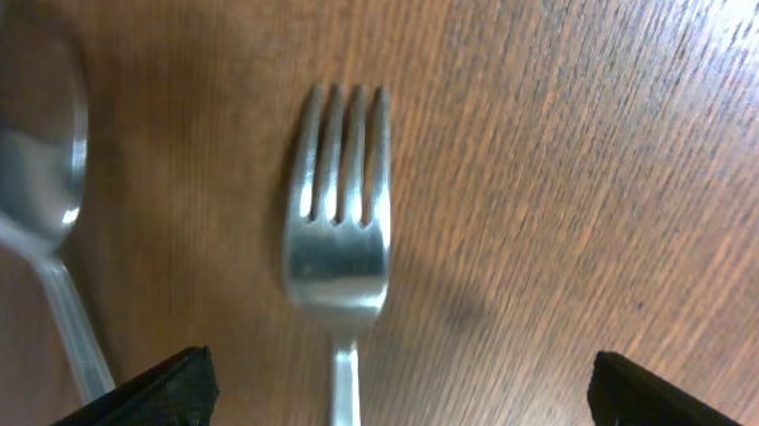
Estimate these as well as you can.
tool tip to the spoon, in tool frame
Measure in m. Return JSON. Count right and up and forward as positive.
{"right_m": -0.098, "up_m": 0.056, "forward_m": 0.046}
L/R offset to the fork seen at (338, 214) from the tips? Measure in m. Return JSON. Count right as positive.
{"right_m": -0.016}
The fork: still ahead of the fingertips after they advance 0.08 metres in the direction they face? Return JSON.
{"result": false}
